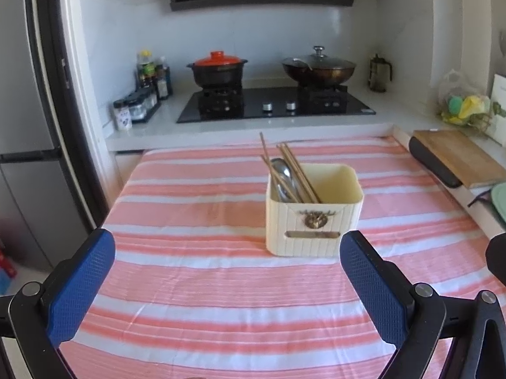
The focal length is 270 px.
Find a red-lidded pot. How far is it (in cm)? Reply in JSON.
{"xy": [219, 70], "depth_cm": 100.8}
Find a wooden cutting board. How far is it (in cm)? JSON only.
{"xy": [452, 143], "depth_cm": 61.5}
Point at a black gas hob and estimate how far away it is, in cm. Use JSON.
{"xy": [222, 103], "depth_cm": 106.8}
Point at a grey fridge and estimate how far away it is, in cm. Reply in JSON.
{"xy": [18, 144], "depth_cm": 85.7}
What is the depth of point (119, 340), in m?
0.315
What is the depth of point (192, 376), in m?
0.269
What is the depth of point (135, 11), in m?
1.152
